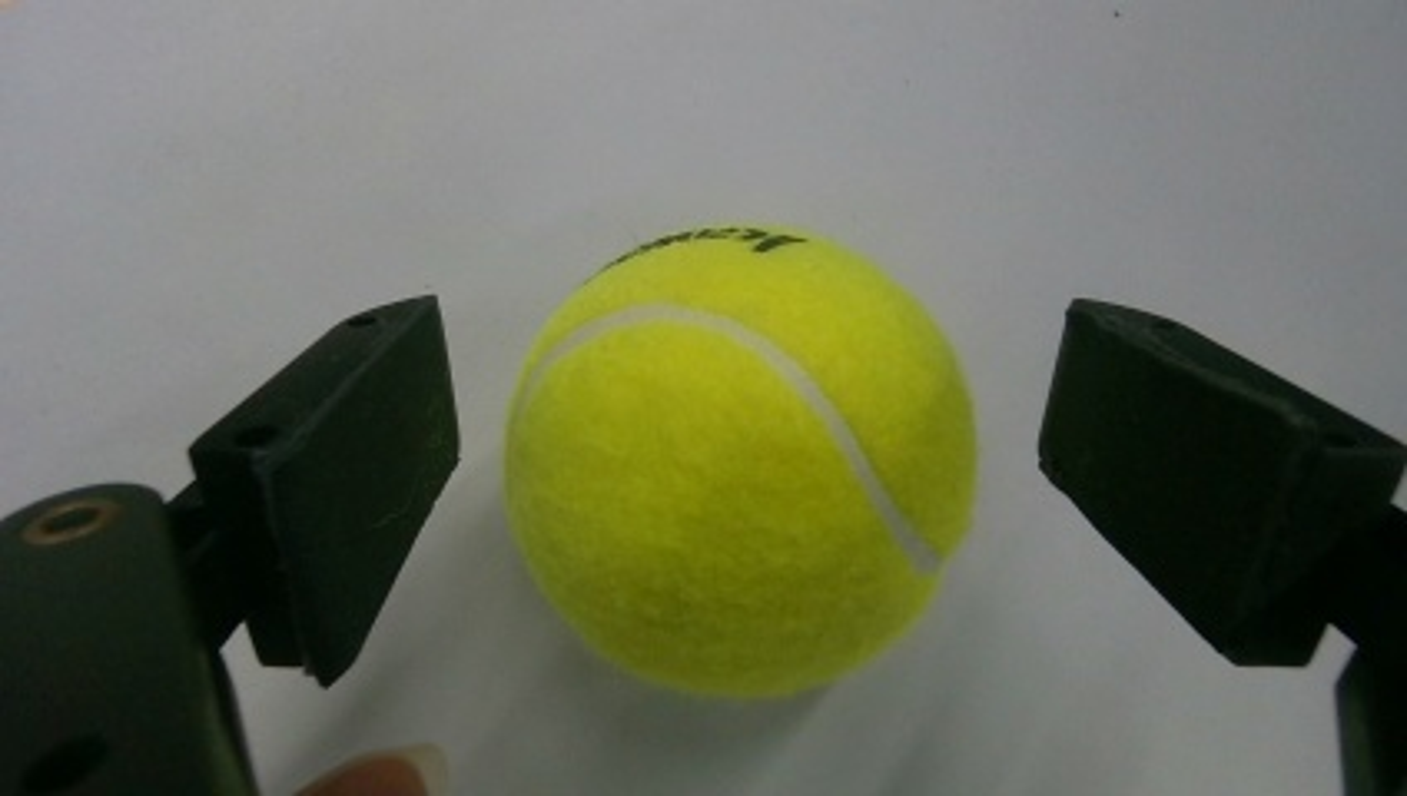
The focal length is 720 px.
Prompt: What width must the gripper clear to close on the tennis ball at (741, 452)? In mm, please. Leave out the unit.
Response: 59

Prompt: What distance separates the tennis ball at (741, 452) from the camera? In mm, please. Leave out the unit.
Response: 78

